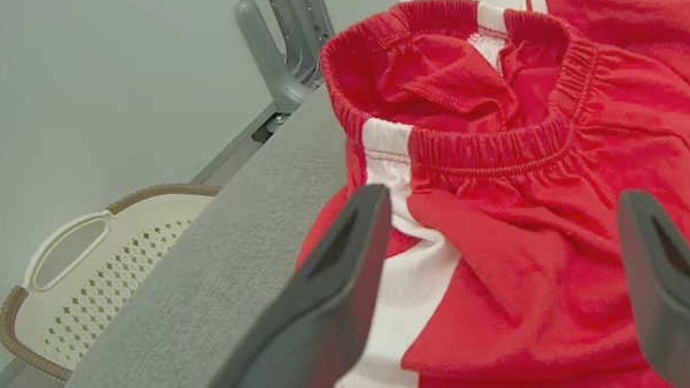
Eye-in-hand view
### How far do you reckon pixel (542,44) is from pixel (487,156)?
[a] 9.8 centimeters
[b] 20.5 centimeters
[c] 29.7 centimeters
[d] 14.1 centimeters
a

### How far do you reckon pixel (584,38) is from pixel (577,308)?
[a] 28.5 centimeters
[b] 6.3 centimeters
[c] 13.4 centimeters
c

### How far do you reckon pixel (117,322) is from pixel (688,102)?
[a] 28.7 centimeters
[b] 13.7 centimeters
a

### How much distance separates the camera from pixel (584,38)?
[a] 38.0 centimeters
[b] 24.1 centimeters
b

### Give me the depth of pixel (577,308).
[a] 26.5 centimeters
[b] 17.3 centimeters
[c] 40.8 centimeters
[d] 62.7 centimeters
b

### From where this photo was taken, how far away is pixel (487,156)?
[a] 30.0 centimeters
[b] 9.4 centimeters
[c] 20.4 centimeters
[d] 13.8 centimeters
c

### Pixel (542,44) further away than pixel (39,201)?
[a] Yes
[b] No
b

